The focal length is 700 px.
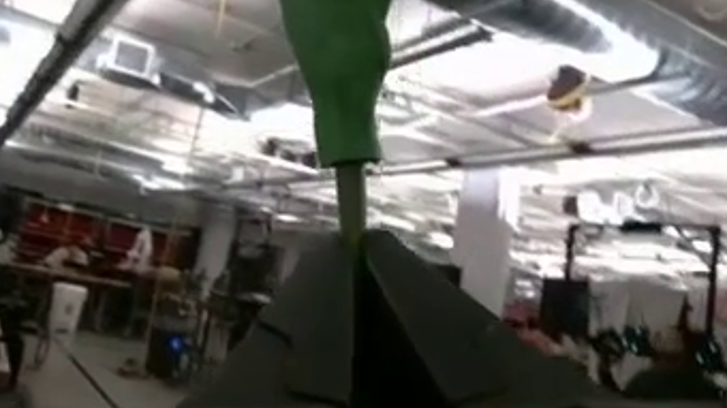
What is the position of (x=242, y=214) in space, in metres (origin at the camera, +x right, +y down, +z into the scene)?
(-0.918, 0.077, 5.180)

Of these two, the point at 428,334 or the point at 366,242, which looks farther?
the point at 366,242

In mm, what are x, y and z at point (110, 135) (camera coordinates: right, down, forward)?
(-1919, -515, 5050)

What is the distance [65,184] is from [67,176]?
0.066 meters

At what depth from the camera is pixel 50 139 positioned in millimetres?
4939

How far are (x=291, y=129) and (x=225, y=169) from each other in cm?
59.5

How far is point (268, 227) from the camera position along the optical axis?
5.172 m

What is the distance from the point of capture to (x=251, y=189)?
5218 mm

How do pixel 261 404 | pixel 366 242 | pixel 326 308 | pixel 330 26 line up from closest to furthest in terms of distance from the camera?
1. pixel 261 404
2. pixel 326 308
3. pixel 366 242
4. pixel 330 26

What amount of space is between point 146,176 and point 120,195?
0.780 feet

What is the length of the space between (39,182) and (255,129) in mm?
1655

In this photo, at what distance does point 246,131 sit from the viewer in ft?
17.202

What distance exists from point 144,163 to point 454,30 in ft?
8.529

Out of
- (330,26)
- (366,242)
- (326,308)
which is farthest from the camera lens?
(330,26)

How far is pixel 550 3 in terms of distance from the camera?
129.53 inches

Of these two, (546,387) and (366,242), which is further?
(366,242)

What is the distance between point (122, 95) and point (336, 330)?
5.401 metres

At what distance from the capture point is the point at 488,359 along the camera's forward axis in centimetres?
7.0

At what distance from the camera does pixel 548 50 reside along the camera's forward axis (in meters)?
3.654

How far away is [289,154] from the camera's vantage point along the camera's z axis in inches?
207.58

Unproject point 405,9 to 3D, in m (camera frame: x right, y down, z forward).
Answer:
(0.221, -1.076, 3.830)

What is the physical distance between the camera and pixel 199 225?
5.133 m

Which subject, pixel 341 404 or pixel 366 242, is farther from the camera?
pixel 366 242
